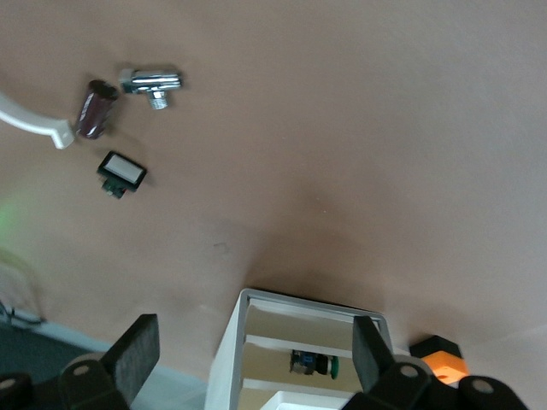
Input: How far the fingers are from the white curved clip? A rough figure will do.
Output: Distance from the fingertips to the white curved clip: 14 inches.
Input: How far the fingers are from the dark cylinder? A rough figure will do.
Output: Distance from the fingertips to the dark cylinder: 12 inches.
